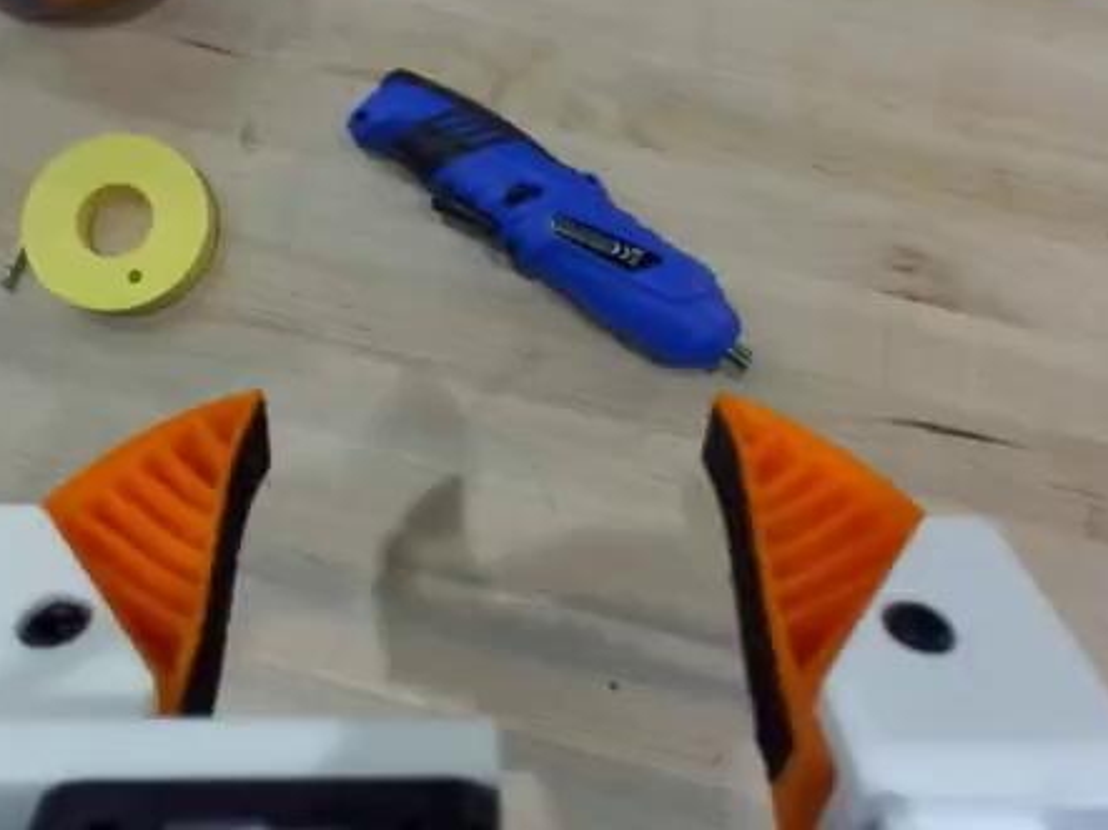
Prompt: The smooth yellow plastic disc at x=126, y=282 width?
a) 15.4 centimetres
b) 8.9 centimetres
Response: b

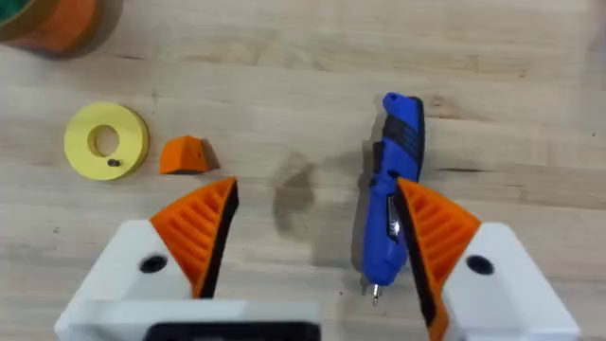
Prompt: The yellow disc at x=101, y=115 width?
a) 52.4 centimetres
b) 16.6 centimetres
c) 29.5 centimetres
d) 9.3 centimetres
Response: d

